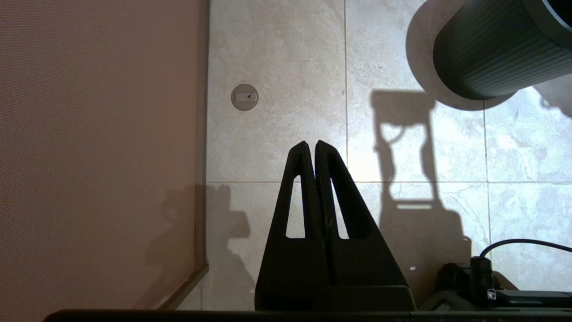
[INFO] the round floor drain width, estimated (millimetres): 58
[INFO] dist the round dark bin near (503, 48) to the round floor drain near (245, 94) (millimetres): 465
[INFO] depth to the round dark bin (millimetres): 438
